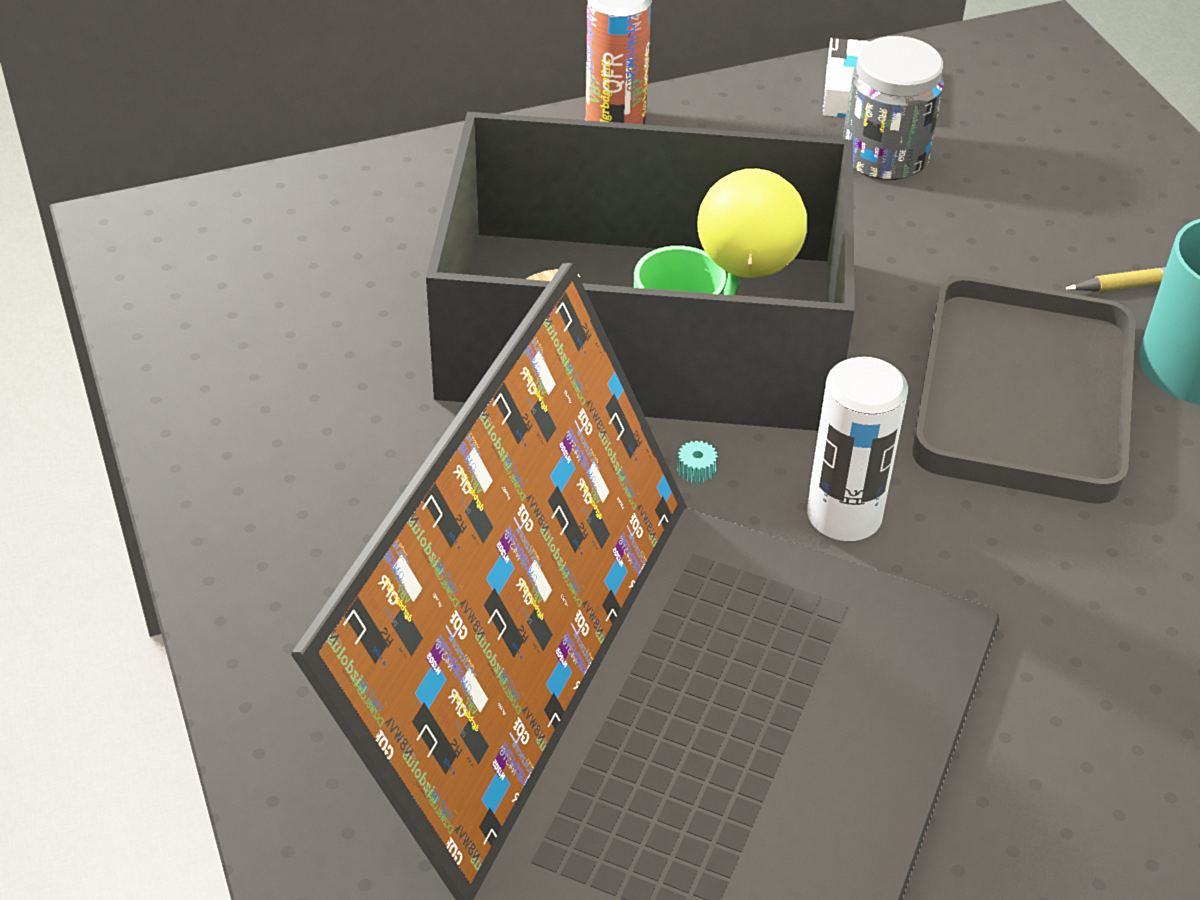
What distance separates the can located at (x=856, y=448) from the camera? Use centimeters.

117.4 cm

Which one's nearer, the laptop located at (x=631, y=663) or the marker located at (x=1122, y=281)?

the laptop

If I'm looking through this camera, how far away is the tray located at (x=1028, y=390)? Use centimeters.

135.2 cm

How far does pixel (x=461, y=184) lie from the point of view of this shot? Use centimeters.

134.3 cm

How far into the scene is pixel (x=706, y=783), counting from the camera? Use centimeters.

109.1 cm

